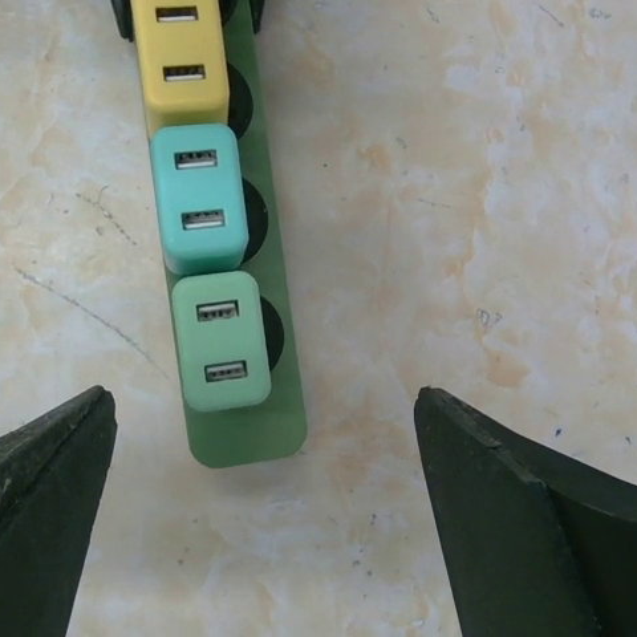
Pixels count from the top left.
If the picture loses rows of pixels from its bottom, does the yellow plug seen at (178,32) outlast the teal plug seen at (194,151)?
yes

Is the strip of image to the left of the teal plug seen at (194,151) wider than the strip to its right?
no

